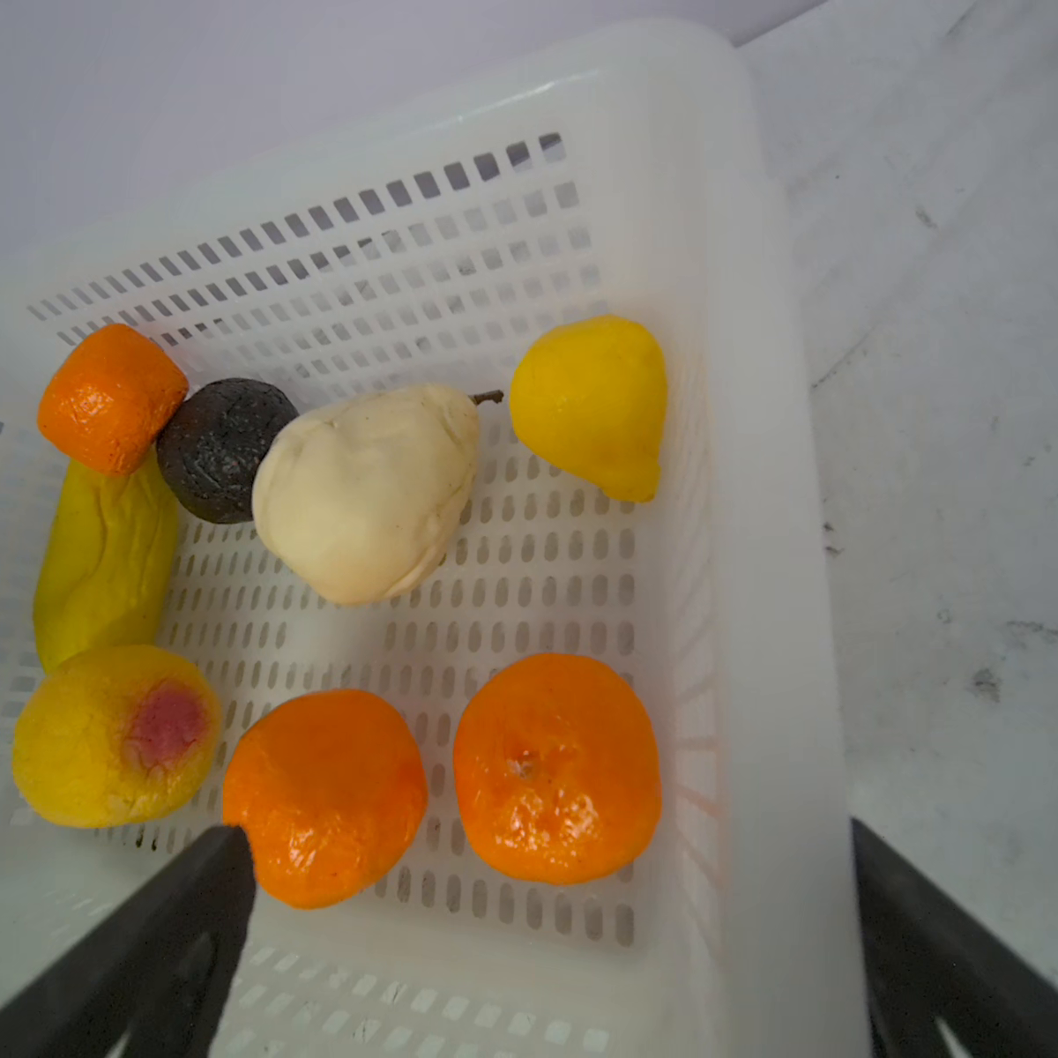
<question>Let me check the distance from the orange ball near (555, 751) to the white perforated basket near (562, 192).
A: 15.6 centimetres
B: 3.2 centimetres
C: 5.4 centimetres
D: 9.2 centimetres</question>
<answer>A</answer>
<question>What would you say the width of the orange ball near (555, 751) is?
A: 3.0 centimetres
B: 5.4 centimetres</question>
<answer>B</answer>
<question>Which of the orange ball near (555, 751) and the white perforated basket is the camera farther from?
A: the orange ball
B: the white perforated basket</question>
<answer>B</answer>
